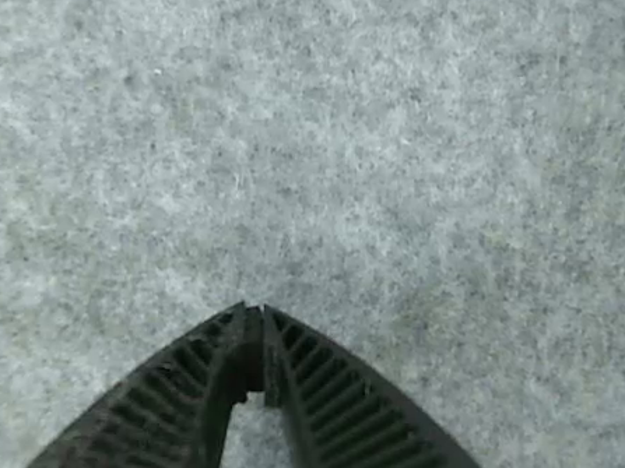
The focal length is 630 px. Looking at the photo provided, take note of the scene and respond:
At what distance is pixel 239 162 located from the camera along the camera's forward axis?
139mm

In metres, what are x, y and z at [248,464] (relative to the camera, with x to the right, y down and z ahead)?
(-0.014, 0.049, 0.135)

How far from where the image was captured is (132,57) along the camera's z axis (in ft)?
0.46

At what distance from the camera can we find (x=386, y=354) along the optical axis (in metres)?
0.14

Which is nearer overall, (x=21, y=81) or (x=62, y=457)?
(x=62, y=457)

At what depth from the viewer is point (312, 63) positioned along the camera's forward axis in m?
0.14

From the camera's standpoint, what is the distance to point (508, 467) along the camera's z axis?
13.8cm

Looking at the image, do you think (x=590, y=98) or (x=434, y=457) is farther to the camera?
(x=590, y=98)

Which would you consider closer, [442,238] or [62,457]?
[62,457]

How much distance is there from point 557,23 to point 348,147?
0.181 ft

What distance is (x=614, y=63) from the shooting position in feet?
0.47

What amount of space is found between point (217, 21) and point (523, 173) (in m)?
0.08

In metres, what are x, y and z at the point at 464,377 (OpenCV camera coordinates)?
(0.033, 0.031, 0.139)

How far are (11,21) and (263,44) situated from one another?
0.179 ft

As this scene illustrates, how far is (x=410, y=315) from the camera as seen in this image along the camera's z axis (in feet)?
0.46

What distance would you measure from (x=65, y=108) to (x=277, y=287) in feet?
0.20

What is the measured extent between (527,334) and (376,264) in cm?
3.7

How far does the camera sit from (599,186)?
14.3 cm

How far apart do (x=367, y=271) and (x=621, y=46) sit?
7.7 cm

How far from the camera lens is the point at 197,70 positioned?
0.457 ft

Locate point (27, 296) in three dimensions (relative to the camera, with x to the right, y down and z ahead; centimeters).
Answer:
(-6.1, 1.3, 13.5)
